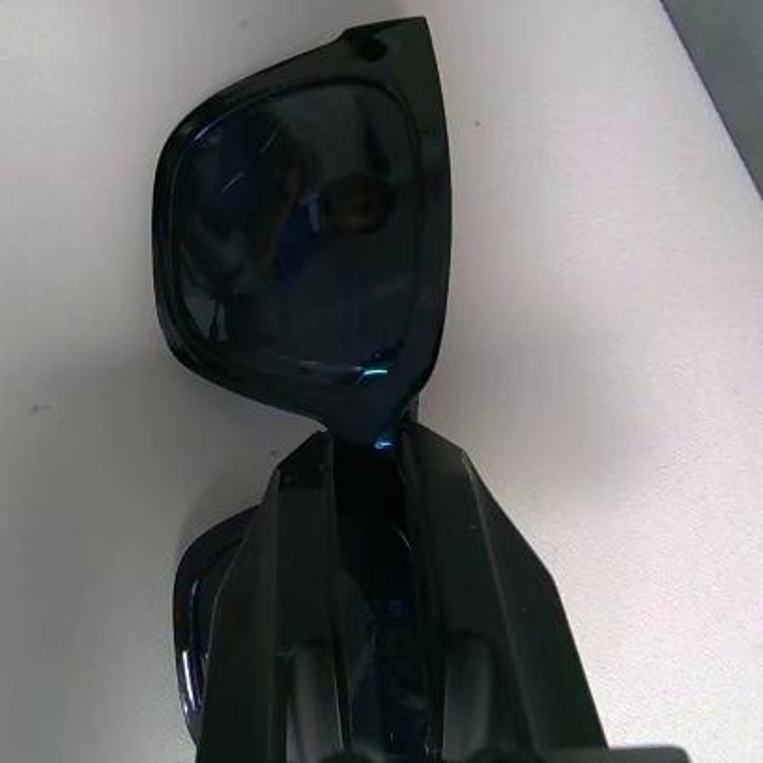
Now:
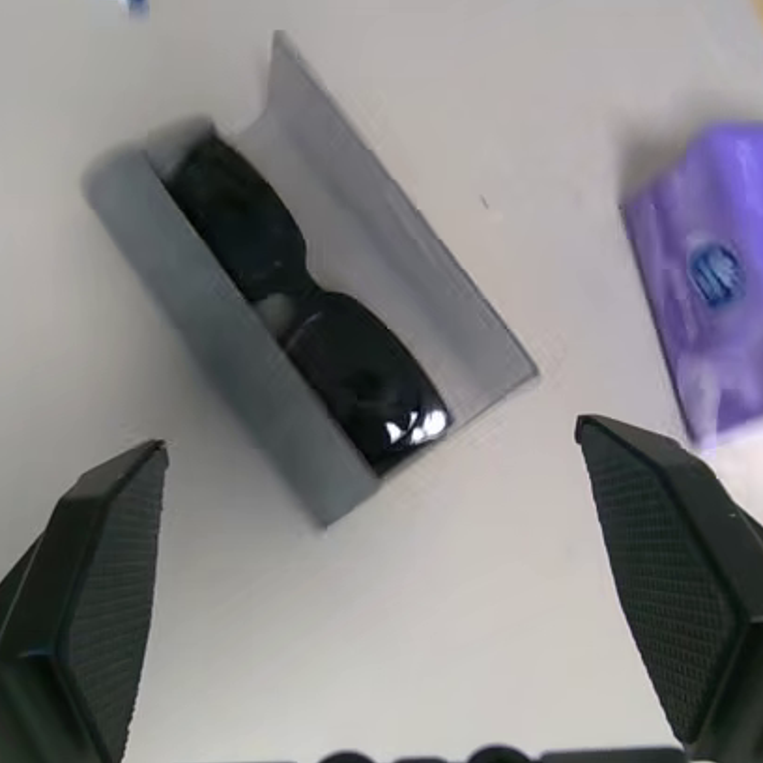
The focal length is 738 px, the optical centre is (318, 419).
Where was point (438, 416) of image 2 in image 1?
out of view
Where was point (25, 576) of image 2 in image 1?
on the gripper
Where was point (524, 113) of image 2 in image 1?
out of view
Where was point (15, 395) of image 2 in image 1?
[494, 277]
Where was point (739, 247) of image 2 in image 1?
out of view
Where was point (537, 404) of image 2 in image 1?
out of view
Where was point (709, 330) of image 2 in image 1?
out of view
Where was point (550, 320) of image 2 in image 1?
out of view
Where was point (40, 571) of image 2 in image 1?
on the gripper
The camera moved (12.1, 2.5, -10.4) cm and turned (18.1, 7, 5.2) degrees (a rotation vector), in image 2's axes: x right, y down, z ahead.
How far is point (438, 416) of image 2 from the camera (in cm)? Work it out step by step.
Same point in image 1: out of view, so can't triangulate
Estimated depth ≈ 26.2 cm
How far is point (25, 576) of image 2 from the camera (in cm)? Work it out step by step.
Same point in image 1: it moves with the camera, so can't triangulate
Estimated depth ≈ 9.0 cm
